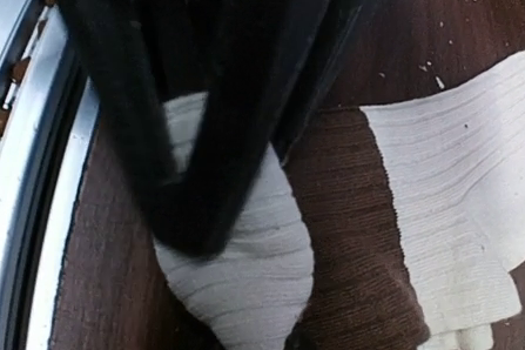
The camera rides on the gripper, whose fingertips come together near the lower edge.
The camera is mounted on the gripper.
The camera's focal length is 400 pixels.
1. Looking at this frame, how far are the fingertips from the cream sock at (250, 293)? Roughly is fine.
2 centimetres
